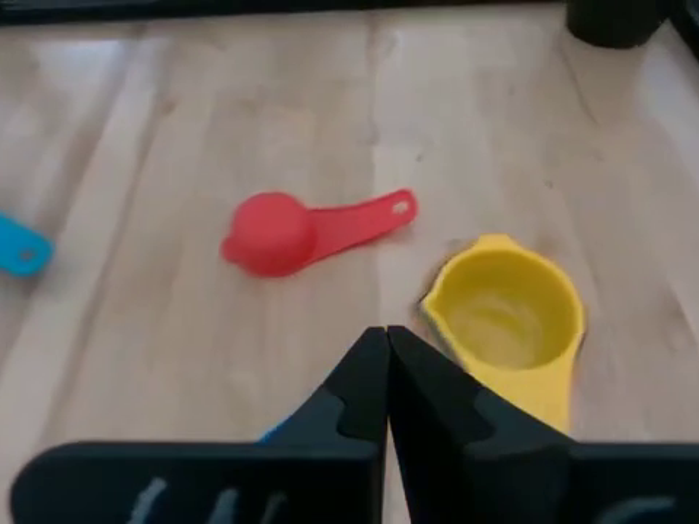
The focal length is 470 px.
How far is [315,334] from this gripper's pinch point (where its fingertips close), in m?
0.190

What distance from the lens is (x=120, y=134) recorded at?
1.326 feet

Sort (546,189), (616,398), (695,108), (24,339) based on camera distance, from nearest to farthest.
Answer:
(616,398)
(24,339)
(546,189)
(695,108)

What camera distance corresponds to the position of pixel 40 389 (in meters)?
0.278

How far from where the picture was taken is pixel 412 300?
0.307m

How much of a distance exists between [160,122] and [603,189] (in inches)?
14.39

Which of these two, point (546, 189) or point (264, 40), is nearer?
point (546, 189)

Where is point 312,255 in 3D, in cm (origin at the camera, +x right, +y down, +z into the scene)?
(-2.6, -0.4, 32.5)

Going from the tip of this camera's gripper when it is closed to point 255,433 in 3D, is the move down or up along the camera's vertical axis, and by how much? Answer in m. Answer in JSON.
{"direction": "down", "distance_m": 0.076}

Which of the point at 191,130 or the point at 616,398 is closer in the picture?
the point at 616,398

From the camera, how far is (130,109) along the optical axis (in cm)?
42.3

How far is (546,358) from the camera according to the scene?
0.231 m

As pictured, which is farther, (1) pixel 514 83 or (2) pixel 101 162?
(1) pixel 514 83

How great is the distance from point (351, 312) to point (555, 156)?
210 millimetres

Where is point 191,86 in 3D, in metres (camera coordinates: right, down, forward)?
(-0.148, -0.164, 0.439)

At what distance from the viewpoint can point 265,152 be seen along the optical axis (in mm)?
386

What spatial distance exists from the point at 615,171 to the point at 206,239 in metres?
0.312

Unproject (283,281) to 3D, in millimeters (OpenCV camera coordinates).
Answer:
(-45, 13, 317)

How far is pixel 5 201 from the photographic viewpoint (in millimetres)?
364

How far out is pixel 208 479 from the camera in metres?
0.036

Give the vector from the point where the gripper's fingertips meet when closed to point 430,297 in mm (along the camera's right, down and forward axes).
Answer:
(32, -2, 126)

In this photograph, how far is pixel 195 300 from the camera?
12.21 inches

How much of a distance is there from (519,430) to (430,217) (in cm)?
29.0

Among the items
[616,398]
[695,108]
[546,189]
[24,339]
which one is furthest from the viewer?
[695,108]

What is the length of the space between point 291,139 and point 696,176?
0.313 metres

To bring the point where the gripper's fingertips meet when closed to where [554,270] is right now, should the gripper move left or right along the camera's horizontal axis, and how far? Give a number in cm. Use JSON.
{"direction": "right", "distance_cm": 9.5}

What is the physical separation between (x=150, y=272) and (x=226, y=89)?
0.202m
